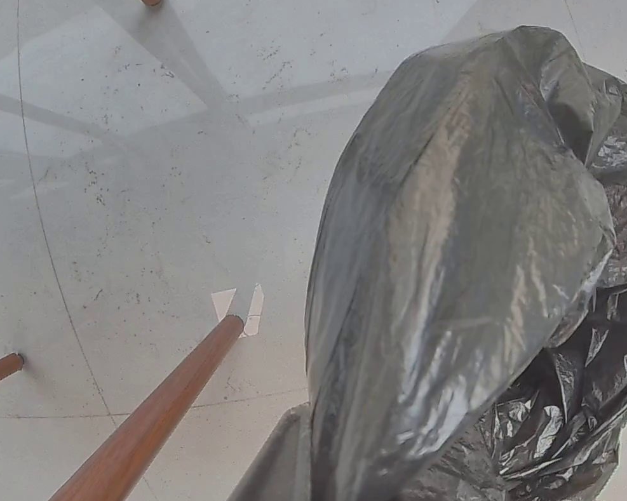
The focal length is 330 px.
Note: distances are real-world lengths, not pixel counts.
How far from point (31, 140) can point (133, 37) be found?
19.1 cm

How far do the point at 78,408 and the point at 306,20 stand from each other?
0.60 m

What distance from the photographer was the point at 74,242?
0.36 metres

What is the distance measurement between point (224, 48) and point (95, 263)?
11.79 inches

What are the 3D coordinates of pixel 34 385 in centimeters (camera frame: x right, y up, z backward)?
(-42.5, -20.9, -38.8)

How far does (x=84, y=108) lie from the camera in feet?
1.09

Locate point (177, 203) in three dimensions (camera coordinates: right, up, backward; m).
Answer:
(-0.153, 0.053, -0.354)

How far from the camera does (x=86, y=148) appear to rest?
13.36 inches

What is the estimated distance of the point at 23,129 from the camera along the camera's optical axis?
1.086ft

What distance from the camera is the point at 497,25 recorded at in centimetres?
32.7

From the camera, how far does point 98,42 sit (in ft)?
1.04

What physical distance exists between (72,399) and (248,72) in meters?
0.51

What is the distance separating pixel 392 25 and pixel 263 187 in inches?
9.48

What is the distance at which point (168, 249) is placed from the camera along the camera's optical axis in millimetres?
362

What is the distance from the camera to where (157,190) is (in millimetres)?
350

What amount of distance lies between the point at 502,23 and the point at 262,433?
61.5 cm

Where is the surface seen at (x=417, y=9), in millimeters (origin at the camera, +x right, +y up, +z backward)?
(123, 282, -324)

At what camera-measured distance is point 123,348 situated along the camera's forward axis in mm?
381
